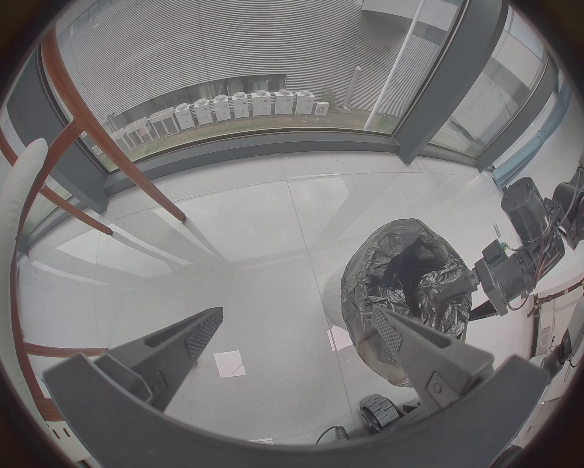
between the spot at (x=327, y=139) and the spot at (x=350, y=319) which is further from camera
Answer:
The spot at (x=327, y=139)
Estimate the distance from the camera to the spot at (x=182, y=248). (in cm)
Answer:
About 40.1 centimeters
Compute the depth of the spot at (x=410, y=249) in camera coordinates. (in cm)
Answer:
About 23.3 centimeters
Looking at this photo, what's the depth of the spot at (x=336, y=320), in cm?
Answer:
About 38.1 centimeters
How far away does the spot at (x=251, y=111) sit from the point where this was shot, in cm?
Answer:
About 44.3 centimeters
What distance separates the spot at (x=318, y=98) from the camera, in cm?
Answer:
About 44.8 centimeters
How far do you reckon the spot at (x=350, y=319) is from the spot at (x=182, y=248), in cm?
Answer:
About 45.4 centimeters
